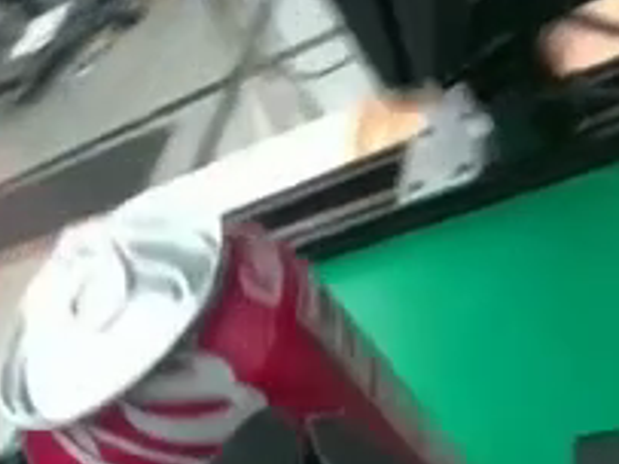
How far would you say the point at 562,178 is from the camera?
1.887 ft

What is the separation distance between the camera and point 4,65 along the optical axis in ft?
14.99

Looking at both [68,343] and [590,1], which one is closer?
[68,343]

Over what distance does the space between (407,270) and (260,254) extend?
0.44 meters

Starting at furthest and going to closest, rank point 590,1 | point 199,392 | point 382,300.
point 590,1, point 382,300, point 199,392

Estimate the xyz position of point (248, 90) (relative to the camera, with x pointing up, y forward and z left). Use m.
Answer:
(0.449, 3.180, 0.203)

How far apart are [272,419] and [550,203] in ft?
1.59

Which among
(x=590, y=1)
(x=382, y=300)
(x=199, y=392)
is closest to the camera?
(x=199, y=392)

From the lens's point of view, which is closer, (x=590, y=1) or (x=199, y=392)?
(x=199, y=392)

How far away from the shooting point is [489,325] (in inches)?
20.58

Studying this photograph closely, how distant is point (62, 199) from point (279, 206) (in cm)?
276.9

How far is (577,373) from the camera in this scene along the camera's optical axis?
0.47 metres

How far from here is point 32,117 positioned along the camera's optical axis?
13.686ft

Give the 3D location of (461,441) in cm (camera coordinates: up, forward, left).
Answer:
(-10.0, 47.7, -7.1)

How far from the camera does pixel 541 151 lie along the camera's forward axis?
1.881 ft

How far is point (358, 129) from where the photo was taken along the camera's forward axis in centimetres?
73.5

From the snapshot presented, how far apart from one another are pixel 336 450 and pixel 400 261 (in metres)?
0.51

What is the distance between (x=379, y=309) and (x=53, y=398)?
437 mm

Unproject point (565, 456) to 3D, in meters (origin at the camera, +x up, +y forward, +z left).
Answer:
(-0.098, 0.439, -0.110)

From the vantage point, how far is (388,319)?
0.57m

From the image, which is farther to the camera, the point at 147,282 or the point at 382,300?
the point at 382,300

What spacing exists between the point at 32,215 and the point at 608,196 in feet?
10.10

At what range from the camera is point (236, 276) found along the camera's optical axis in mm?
153
